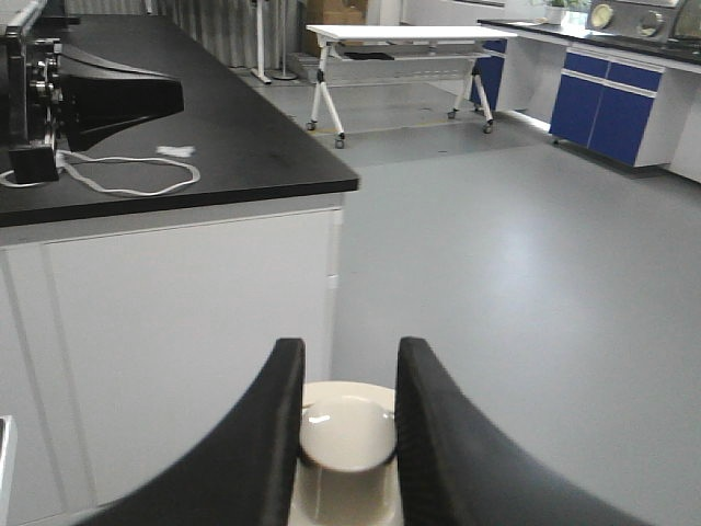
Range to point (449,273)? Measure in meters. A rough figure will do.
about 2.27 m

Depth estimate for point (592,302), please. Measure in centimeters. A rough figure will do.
about 211 cm

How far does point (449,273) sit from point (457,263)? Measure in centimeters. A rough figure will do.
about 10 cm

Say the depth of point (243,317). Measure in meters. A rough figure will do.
about 1.03 m

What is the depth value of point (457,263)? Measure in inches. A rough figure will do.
about 92 in

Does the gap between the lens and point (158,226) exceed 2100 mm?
no

